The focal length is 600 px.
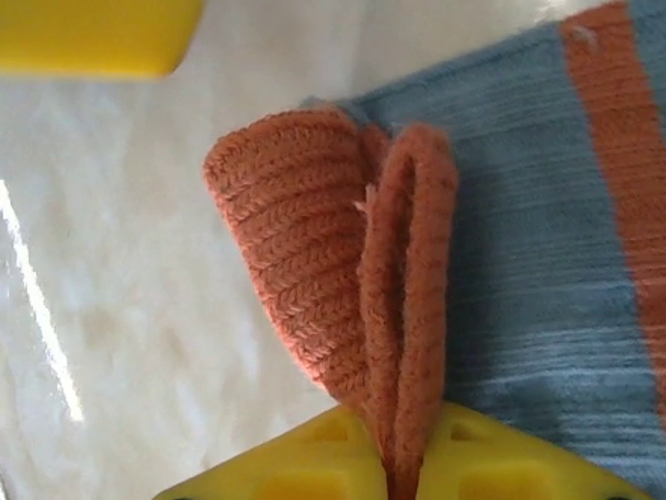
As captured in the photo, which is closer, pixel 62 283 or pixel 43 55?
pixel 43 55

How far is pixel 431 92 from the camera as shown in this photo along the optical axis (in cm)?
11.2

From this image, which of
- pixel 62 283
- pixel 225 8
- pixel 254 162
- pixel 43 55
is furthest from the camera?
pixel 62 283

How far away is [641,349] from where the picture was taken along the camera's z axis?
0.094 metres

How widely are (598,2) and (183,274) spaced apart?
0.110m

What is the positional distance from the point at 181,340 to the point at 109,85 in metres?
0.071

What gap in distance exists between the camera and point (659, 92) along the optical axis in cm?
9.0

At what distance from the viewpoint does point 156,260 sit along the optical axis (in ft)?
0.509

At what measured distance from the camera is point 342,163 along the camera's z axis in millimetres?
93

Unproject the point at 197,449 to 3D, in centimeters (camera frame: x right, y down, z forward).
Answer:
(-3.3, 4.8, 15.1)

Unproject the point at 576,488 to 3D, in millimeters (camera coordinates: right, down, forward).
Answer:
(27, 27, 65)

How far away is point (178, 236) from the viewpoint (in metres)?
0.151

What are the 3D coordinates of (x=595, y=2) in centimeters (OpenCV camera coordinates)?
(4.5, -4.2, 9.5)

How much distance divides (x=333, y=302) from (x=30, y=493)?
15.0 cm

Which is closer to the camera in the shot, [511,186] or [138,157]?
[511,186]

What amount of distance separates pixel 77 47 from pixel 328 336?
0.163 ft

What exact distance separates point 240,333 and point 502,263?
0.065 meters

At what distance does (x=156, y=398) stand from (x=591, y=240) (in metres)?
0.114

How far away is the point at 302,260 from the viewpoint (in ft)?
0.291

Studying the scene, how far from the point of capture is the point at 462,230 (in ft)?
0.356

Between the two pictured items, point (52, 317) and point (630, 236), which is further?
point (52, 317)

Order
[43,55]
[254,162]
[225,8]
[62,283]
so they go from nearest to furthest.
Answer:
[43,55]
[254,162]
[225,8]
[62,283]

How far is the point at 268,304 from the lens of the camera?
3.57 inches
